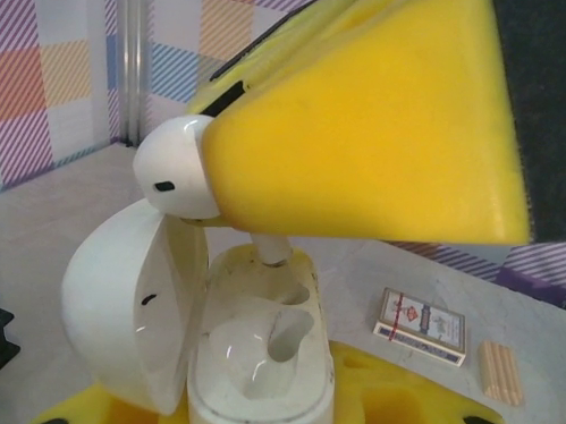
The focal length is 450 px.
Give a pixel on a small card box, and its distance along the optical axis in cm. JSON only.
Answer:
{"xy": [420, 327], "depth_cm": 46.0}

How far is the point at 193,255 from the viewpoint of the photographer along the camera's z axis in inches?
3.02

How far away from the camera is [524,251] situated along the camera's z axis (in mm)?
624

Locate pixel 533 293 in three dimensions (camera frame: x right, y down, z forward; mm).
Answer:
(351, 114, 643)

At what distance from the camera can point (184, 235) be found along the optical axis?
7.4cm

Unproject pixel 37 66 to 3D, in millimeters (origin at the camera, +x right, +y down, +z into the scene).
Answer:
(-337, -201, 588)

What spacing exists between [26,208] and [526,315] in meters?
0.623

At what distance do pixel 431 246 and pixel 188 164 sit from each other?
65.8 centimetres

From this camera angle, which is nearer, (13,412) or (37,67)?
(13,412)

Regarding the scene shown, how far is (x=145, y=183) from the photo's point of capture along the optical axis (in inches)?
2.41

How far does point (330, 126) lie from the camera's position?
52 mm

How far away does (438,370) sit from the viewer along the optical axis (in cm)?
44.1

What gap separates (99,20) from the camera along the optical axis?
66.1 centimetres

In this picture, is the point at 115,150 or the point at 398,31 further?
the point at 115,150

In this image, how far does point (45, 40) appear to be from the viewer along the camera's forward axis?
58.6 centimetres

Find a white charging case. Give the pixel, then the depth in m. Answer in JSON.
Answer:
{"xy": [262, 393], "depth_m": 0.057}

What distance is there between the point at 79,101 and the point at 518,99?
736 mm

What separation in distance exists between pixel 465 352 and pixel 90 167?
0.557 meters

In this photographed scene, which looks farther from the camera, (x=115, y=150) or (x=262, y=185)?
(x=115, y=150)
